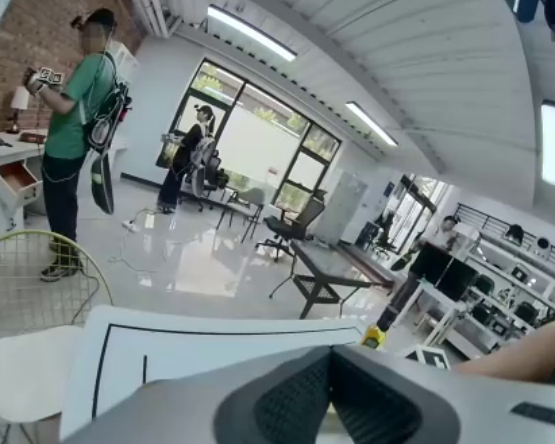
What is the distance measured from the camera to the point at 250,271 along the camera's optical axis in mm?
2377

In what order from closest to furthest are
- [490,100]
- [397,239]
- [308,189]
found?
[490,100] → [397,239] → [308,189]

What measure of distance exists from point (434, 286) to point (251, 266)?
7.719 ft

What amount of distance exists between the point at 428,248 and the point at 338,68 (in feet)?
8.611

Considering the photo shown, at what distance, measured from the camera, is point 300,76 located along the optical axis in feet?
10.739

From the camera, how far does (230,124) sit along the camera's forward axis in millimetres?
3945

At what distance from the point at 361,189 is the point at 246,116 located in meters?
2.962

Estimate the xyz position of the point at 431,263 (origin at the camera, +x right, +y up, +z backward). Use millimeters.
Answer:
(1956, -511, -2093)

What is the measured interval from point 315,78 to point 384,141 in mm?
1942

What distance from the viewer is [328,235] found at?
15.643 feet

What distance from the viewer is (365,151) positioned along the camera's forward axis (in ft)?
14.727

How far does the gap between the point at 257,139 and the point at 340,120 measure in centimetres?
181.4

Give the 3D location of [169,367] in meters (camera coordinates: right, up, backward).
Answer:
(-0.208, -0.249, -0.306)

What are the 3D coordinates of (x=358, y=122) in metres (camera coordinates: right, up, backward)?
(1.598, 2.153, -3.883)

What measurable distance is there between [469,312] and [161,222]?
4441 millimetres

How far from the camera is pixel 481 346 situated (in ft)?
6.379

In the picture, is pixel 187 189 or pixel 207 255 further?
pixel 187 189

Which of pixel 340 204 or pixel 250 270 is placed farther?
pixel 340 204

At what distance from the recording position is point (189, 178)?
345.4cm

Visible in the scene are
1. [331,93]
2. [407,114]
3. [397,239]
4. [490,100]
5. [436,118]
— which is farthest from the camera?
[397,239]

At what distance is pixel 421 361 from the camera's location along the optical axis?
178 mm

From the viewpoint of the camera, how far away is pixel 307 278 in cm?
187.3

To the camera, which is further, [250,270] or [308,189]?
[308,189]
